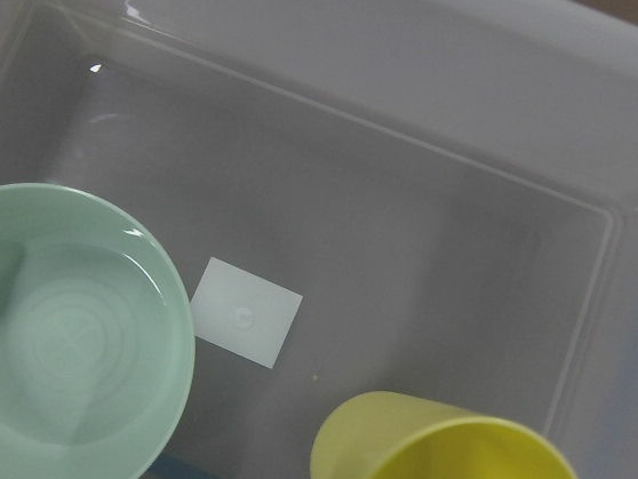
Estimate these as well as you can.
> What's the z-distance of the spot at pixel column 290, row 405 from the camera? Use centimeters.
Roughly 23.1 cm.
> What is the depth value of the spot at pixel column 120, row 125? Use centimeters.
Roughly 24.0 cm.
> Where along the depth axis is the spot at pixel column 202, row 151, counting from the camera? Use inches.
Roughly 9.5 in.
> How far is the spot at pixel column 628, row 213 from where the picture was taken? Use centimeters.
Roughly 24.6 cm.
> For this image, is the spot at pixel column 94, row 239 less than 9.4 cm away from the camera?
No.
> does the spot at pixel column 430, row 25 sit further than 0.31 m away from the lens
No.
